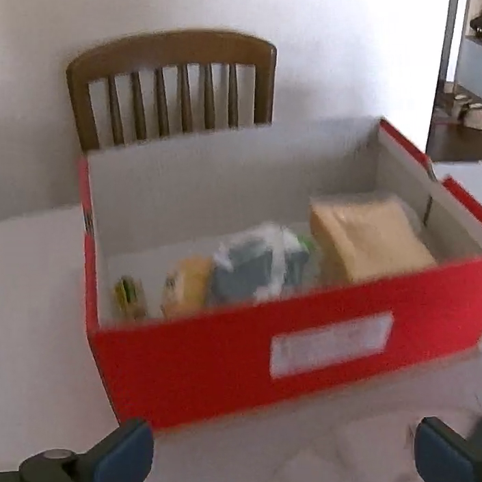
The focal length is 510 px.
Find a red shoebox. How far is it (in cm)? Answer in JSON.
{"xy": [290, 354], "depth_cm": 31.0}
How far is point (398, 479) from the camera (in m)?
0.310
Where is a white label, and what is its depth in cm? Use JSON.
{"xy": [331, 343], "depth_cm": 31.5}
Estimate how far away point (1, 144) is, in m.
1.010
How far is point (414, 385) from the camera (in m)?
0.366
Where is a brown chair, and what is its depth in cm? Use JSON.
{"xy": [173, 48], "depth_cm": 98.2}
